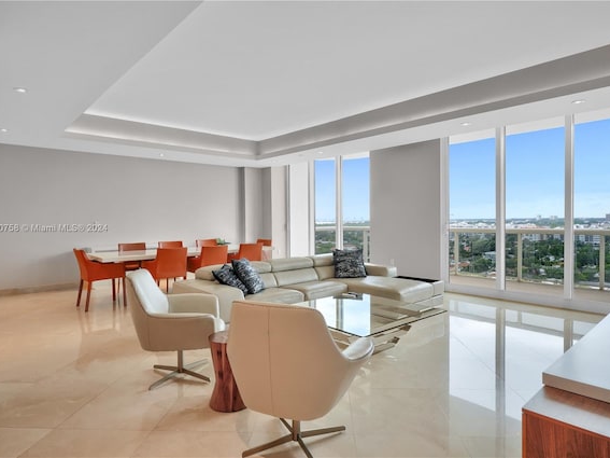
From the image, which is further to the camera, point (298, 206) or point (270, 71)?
point (298, 206)

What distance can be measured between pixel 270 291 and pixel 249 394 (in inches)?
93.8

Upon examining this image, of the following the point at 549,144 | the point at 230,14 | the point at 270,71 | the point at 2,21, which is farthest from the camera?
the point at 549,144

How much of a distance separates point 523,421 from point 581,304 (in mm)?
4882

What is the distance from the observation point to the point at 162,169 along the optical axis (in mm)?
7687

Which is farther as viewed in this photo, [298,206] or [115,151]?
[298,206]

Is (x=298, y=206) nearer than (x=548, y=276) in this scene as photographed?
No

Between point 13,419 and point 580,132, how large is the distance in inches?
255

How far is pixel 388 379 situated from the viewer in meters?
2.90

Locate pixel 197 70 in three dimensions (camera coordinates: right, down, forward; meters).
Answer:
(-1.13, -1.66, 3.98)

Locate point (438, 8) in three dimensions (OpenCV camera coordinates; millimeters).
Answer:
(987, -1630, 2758)

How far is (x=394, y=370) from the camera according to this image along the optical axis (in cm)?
308

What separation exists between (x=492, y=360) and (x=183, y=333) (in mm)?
2578

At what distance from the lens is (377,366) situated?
3156mm

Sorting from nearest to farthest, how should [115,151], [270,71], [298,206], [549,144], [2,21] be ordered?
[2,21], [270,71], [549,144], [115,151], [298,206]

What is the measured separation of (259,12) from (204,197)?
229 inches

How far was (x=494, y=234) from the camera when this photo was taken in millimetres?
5746

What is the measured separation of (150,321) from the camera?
277 centimetres

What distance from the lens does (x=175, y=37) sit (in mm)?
3224

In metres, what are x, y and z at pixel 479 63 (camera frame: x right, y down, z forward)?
(1.79, -1.70, 3.82)

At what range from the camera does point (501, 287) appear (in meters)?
5.60

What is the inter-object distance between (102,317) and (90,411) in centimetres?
261

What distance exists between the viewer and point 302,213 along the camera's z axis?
9082 mm
